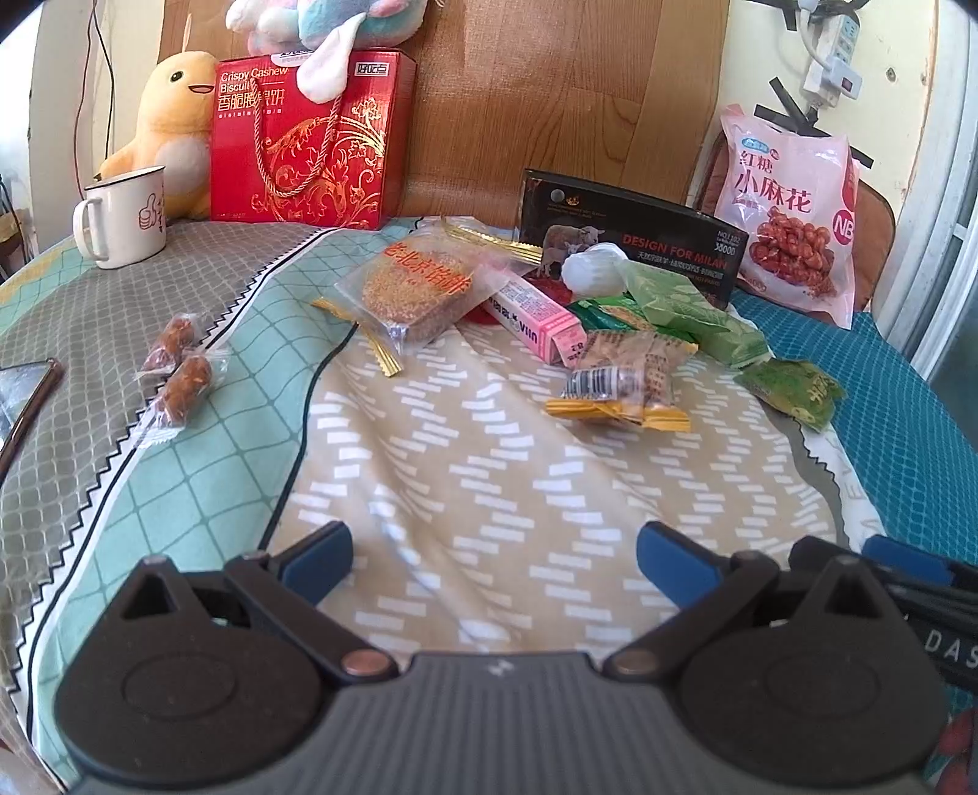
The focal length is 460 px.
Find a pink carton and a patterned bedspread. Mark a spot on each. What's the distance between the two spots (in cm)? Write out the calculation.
Pink carton: at (534, 314), depth ≈ 25.1 cm
Patterned bedspread: at (489, 477), depth ≈ 18.3 cm
Offset in the image plane ≈ 8.6 cm
Depth offset = 25.1 - 18.3 = 6.8 cm
Distance = √(offset in the image plane² + depth offset²) = √(8.6² + 6.8²) = 11.0 cm
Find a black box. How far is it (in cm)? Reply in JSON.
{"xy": [636, 241], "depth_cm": 34.5}
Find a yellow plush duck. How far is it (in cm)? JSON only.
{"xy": [173, 131], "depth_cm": 31.8}
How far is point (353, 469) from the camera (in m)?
0.162
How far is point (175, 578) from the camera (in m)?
0.072
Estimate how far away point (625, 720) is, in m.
0.047
